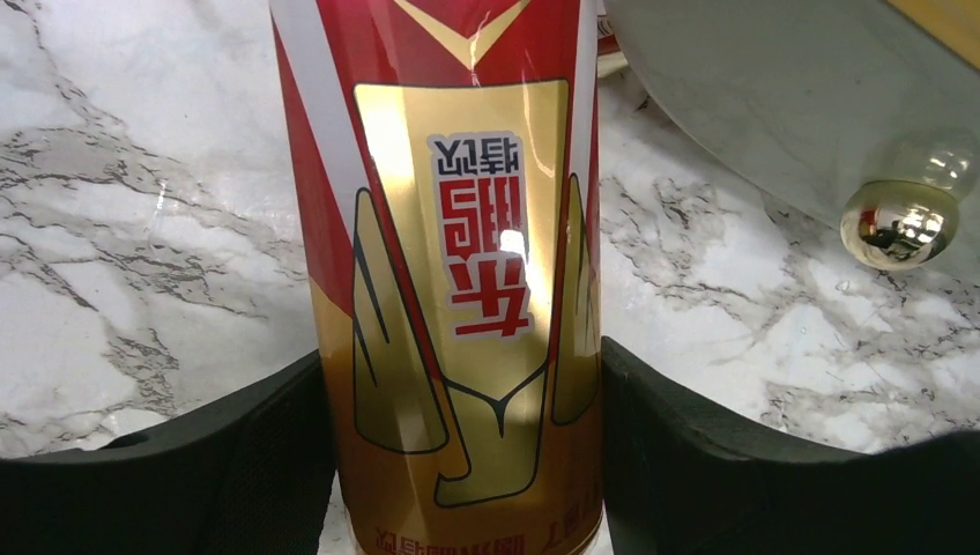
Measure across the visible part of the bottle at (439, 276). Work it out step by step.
Physical size ≈ 6.0 cm
Opposite edges: (310, 278), (598, 275)
Size in pixels = sqrt((598 - 310)^2 + (278 - 275)^2) = 288 px
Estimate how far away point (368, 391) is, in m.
0.098
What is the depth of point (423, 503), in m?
0.099
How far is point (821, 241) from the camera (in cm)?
18.8
